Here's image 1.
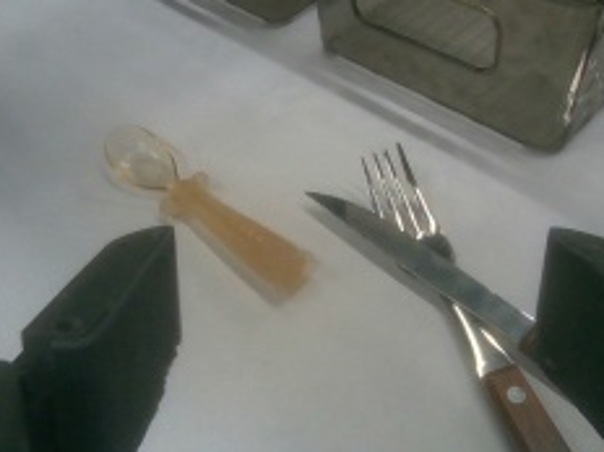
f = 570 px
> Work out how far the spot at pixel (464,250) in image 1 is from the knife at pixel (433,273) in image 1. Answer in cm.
about 2.1 cm
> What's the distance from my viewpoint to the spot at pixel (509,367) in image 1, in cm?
about 18.7 cm
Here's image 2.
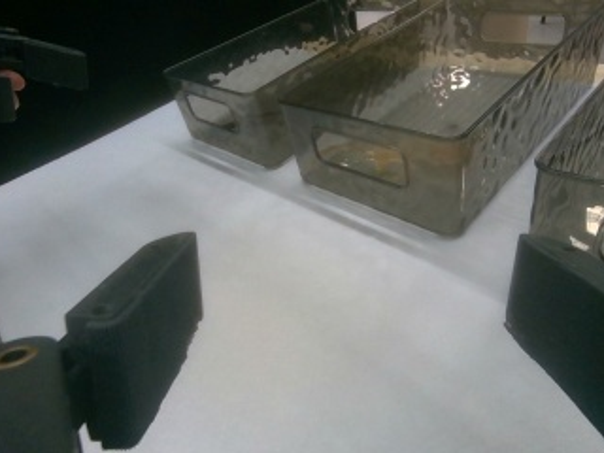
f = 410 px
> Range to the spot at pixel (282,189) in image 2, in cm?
about 35.8 cm
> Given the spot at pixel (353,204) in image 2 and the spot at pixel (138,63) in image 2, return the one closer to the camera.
the spot at pixel (353,204) in image 2
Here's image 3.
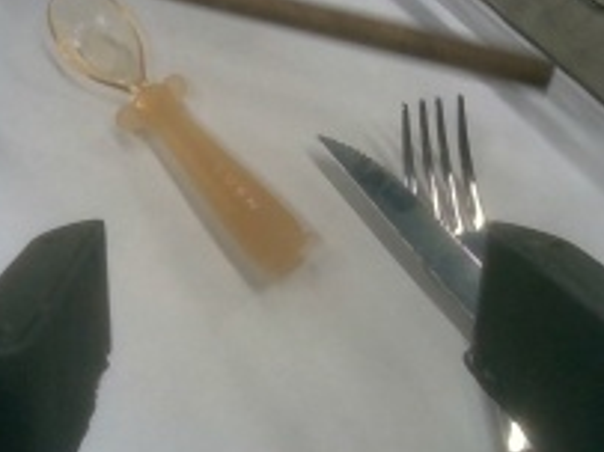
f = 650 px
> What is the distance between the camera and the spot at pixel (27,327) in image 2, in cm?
about 29.9 cm
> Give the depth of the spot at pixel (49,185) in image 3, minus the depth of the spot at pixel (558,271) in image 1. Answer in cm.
11.6 cm
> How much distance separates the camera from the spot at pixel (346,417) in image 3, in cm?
about 18.2 cm
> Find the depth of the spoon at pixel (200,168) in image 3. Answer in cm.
about 19.9 cm
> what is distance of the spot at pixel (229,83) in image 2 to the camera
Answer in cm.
about 47.2 cm
